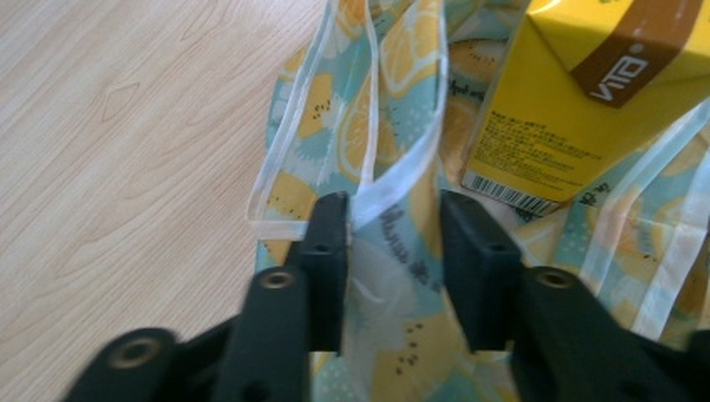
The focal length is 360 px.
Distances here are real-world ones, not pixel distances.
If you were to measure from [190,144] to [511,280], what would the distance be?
184mm

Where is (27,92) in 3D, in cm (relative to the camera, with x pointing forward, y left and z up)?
(23.1, 20.9, 6.9)

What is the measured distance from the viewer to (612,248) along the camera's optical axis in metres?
0.13

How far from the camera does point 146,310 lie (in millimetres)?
177

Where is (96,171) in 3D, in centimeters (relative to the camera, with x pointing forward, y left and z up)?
(20.5, 14.7, 1.7)

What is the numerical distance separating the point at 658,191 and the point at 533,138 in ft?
0.20

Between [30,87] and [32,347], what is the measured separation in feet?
0.53

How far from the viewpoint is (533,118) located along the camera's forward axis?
9.9 cm

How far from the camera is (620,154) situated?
9.7cm

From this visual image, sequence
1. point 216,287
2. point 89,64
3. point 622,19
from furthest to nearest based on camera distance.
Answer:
1. point 89,64
2. point 216,287
3. point 622,19

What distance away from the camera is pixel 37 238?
198 mm

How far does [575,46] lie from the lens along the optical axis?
7.4 centimetres

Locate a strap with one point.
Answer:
[394, 178]

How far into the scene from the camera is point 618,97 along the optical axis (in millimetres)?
80

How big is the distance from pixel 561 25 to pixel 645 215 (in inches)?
3.52

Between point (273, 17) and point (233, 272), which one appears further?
point (273, 17)

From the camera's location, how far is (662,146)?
129mm

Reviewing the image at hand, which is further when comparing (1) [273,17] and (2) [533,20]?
(1) [273,17]
